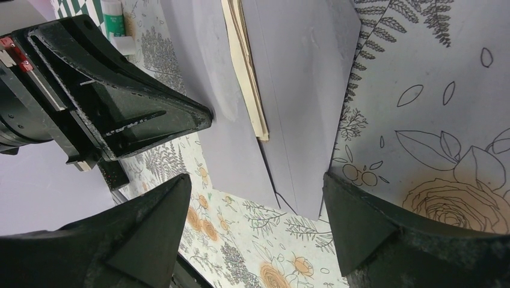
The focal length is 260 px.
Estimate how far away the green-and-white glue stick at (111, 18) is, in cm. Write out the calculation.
True size ≈ 2.0 cm
Opposite edges: (104, 20), (123, 16)
Apparent size = sqrt((123 - 104)^2 + (20 - 16)^2) = 19 px
Depth = focal length * true size / apparent size = 260 * 2.0 / 19 = 27.4 cm
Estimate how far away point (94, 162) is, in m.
0.196
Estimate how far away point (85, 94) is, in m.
0.180
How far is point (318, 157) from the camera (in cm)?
15.3
